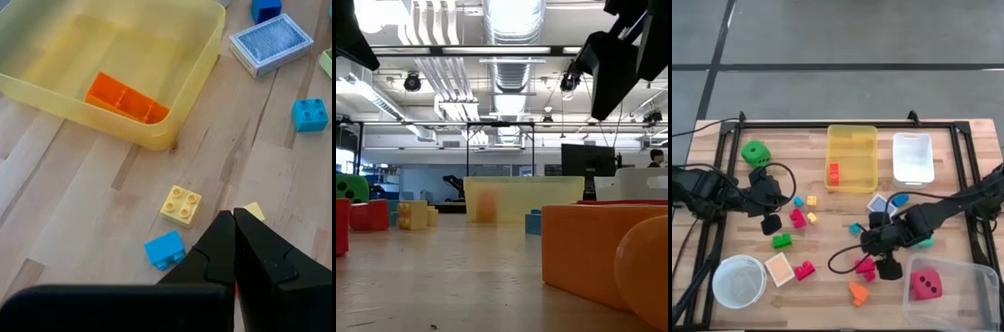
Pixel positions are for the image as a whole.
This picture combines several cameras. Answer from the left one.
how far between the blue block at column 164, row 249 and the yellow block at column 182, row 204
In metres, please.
0.050 m.
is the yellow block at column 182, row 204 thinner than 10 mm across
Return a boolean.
False
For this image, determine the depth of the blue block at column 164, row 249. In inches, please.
10.4 in.
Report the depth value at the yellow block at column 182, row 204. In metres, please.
0.295 m.
